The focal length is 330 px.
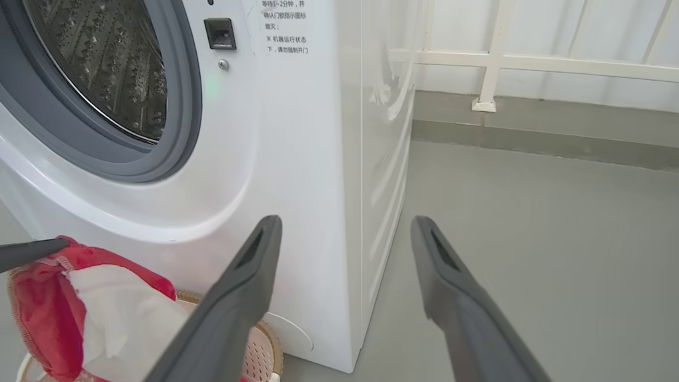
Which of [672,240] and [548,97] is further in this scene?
[548,97]

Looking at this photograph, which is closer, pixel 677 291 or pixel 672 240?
pixel 677 291

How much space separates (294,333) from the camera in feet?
1.387

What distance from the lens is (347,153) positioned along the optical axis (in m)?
0.246

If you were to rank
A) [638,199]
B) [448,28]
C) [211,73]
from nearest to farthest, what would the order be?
1. [211,73]
2. [638,199]
3. [448,28]

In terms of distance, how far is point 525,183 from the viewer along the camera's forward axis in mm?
817

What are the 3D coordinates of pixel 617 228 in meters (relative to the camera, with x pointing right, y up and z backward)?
(0.581, -0.078, -0.682)

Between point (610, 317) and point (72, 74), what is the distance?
0.892 m

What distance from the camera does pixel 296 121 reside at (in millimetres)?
231

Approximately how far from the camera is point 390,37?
1.025 feet

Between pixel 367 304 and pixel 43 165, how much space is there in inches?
18.74

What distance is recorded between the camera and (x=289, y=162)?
25.6 cm

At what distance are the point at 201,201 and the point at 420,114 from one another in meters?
0.763

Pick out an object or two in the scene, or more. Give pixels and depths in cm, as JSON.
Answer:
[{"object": "perforated steel drum", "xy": [103, 46], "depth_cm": 50.4}]

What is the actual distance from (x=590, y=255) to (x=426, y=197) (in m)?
0.335

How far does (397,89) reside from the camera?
0.400 metres

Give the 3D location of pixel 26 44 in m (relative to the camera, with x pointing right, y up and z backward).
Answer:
(-0.388, 0.181, -0.372)

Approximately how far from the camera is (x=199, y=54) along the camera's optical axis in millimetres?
245
